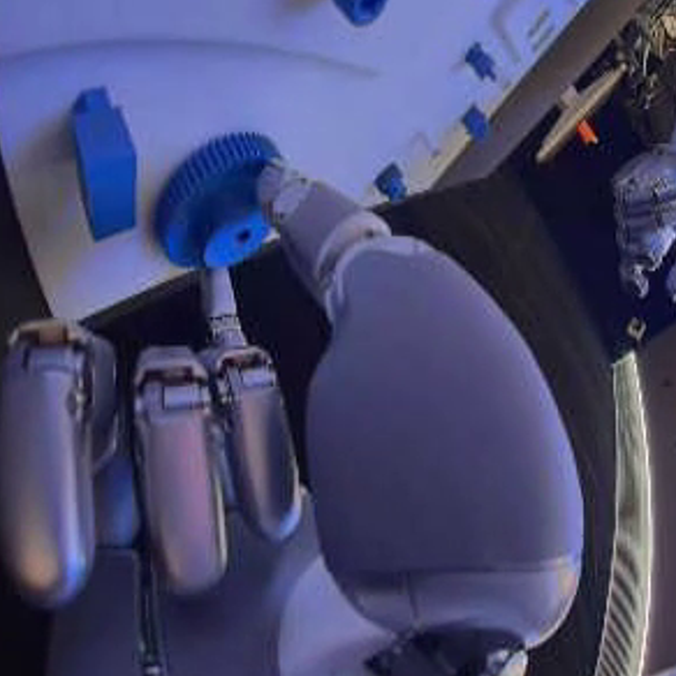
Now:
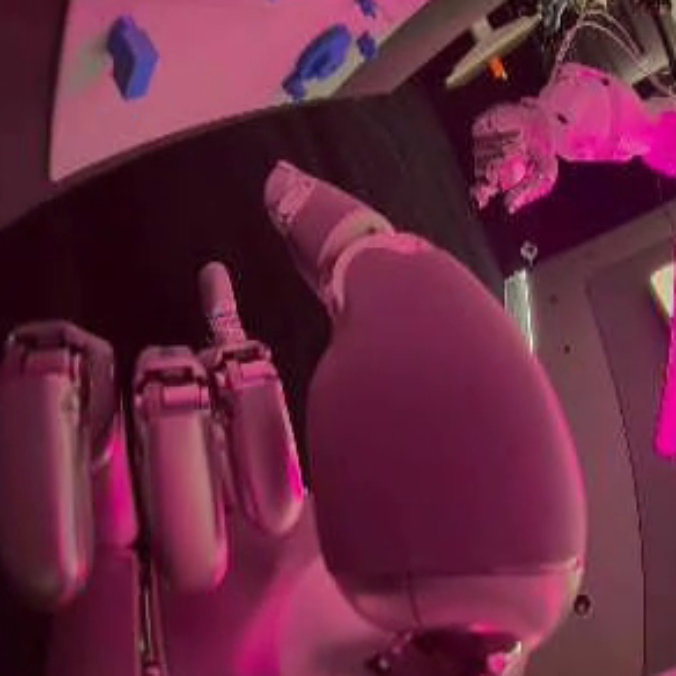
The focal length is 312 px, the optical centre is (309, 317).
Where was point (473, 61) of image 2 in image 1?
[563, 130]
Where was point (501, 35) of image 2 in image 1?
[587, 97]
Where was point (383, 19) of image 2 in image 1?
[499, 82]
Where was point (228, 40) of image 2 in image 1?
[298, 120]
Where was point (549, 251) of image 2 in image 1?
[661, 325]
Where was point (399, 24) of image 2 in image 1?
[510, 89]
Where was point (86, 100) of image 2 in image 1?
[76, 225]
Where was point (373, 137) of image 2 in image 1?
[470, 228]
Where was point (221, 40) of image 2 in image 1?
[286, 120]
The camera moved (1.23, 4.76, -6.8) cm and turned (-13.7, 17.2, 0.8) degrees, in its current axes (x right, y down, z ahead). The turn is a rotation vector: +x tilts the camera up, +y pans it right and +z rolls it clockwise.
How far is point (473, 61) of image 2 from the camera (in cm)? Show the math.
Same point in image 1: (563, 130)
Lens distortion: too large to triangulate
Depth by eye ~ 123.9 cm
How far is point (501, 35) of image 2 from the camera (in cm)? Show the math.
Same point in image 1: (587, 97)
Lens distortion: too large to triangulate
Depth by eye ~ 109.0 cm
